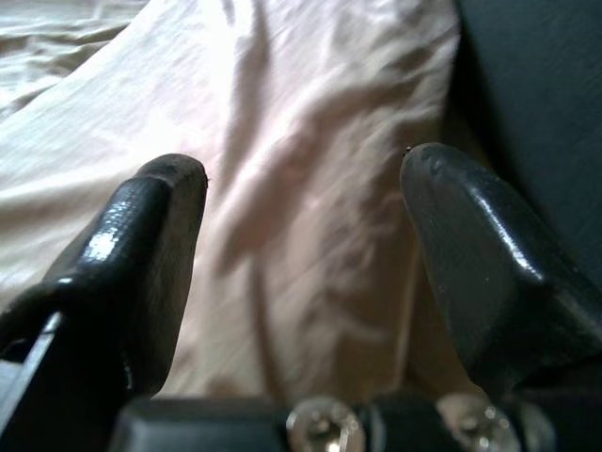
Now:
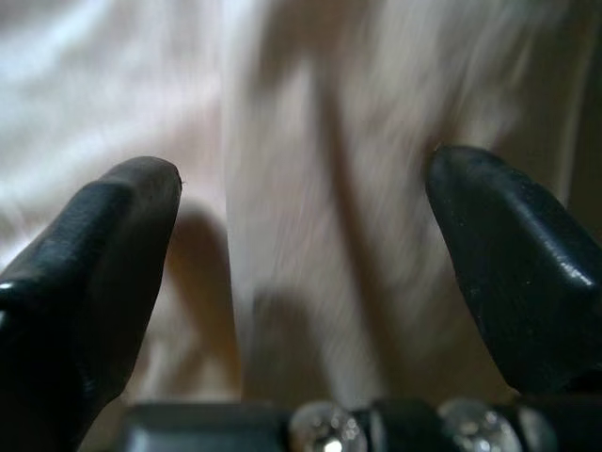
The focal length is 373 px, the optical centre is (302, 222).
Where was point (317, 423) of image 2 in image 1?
on the gripper
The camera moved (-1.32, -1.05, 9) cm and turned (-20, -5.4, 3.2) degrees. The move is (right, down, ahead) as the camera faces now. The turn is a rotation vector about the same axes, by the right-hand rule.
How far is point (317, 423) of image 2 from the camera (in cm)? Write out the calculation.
In image 1: it moves with the camera, so can't triangulate
Estimated depth: about 4.8 cm
